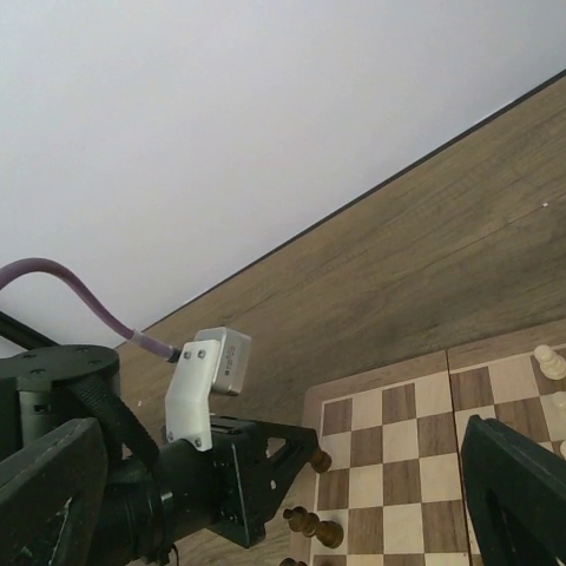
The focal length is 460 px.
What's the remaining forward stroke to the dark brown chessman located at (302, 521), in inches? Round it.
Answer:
6 in
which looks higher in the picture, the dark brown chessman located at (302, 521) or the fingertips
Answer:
The fingertips
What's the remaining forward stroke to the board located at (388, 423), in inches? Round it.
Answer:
8 in
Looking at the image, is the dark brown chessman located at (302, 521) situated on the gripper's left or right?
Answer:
Right
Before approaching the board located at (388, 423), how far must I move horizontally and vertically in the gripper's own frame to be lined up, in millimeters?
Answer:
Right: 86 mm and down: 185 mm
